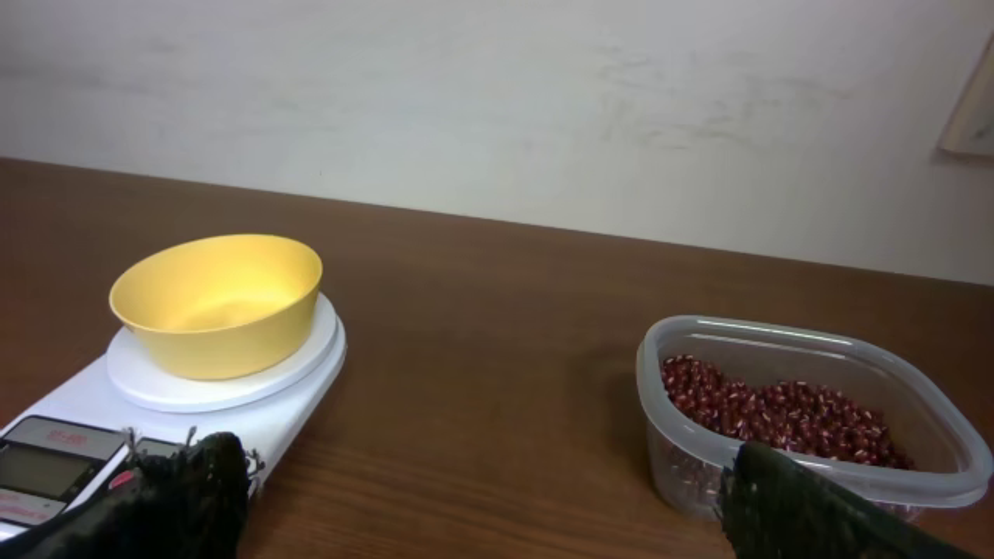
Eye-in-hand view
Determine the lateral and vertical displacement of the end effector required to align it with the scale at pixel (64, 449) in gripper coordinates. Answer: left 0.234 m / down 0.126 m
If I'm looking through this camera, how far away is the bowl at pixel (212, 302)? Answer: 0.358 m
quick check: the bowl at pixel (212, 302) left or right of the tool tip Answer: left
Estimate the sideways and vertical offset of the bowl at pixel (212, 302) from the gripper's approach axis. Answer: left 0.202 m / down 0.093 m
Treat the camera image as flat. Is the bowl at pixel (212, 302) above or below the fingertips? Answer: above
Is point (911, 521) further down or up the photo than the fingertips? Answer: down
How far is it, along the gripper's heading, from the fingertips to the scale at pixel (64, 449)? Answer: 0.135 m
